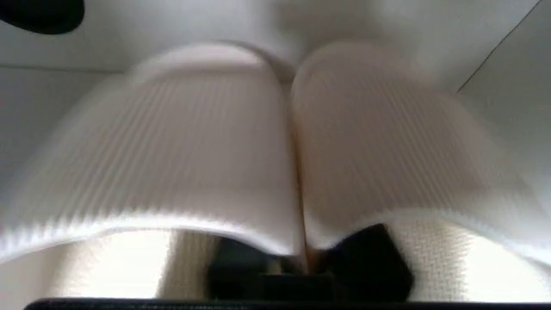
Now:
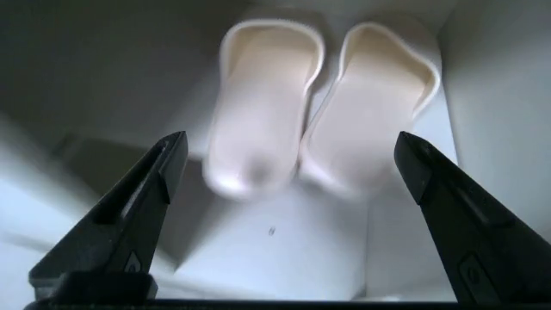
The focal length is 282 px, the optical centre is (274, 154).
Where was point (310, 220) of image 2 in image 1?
out of view
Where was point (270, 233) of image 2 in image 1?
out of view
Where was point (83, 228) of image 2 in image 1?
on the gripper
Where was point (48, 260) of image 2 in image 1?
on the gripper
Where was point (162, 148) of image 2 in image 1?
on the gripper
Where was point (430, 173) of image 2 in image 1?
on the gripper
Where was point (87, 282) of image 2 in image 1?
on the gripper
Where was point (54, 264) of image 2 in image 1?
on the gripper
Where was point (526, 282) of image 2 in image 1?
on the gripper
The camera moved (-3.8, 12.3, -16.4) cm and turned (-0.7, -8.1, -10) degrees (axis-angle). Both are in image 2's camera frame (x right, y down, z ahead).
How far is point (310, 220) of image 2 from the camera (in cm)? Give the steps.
Match in image 1: out of view, so can't triangulate
Depth by eye ≈ 43.1 cm
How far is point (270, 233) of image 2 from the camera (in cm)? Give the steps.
Match in image 1: out of view, so can't triangulate
Depth by eye ≈ 42.1 cm
